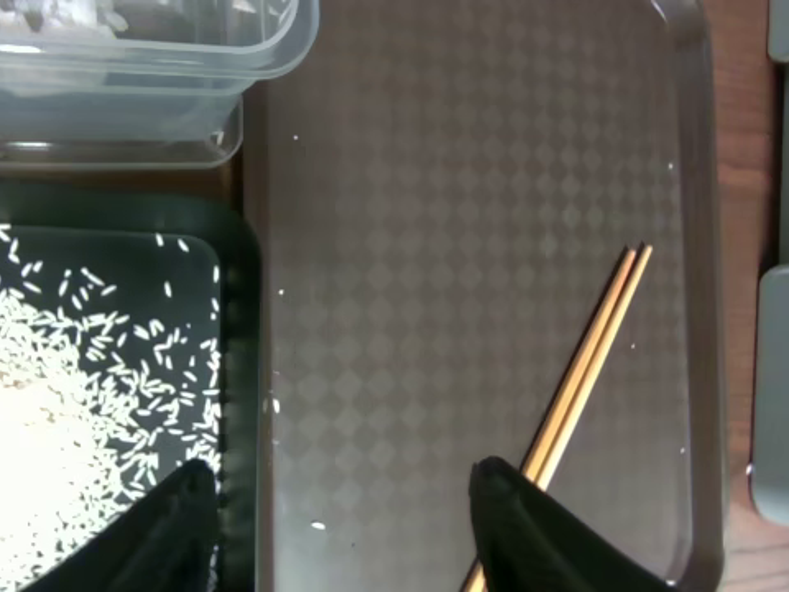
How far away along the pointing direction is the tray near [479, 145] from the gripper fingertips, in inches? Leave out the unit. 9.0
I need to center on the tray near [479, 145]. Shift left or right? right
